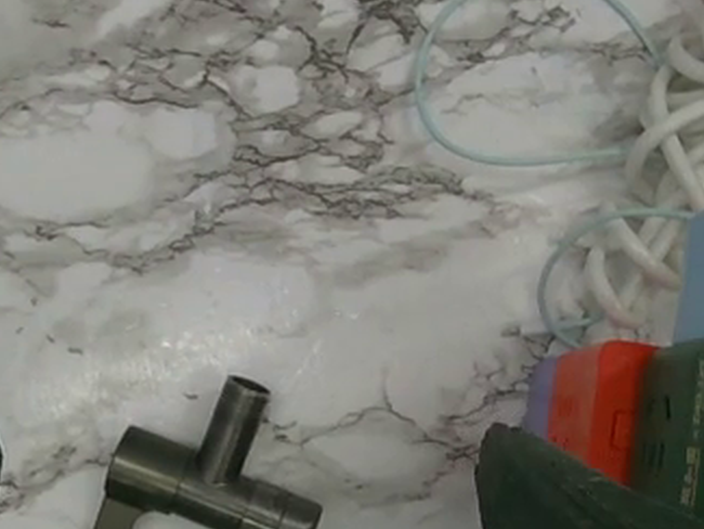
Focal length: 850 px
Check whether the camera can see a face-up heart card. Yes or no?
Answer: No
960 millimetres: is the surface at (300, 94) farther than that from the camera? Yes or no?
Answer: No
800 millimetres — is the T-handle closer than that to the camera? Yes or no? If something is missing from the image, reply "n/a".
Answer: Yes
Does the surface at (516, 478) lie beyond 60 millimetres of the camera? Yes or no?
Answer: Yes
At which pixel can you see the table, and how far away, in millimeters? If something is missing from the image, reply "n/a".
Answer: (14, 70), 374 millimetres
